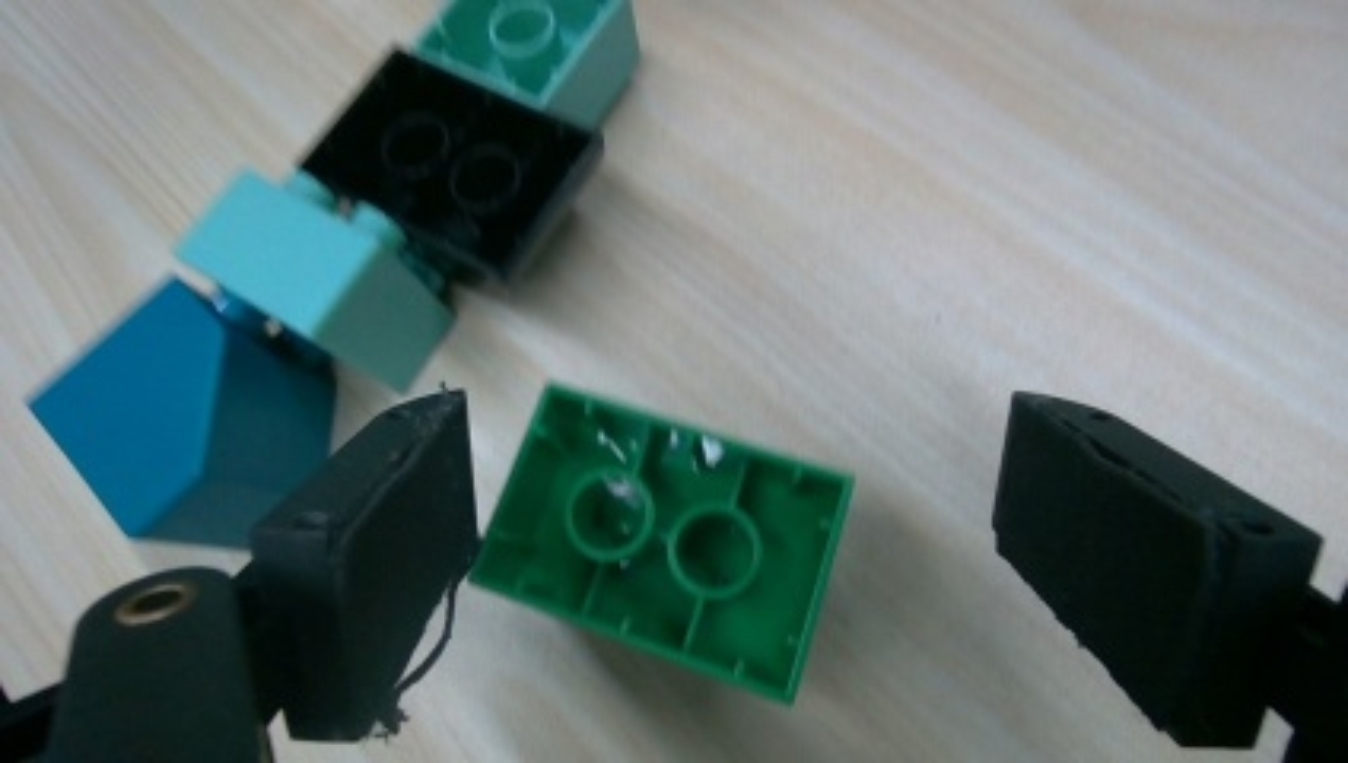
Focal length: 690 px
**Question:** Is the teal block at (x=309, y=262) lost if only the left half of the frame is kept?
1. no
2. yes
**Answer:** 1. no

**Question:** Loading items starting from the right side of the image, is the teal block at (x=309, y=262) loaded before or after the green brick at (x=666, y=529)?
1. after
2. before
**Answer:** 1. after

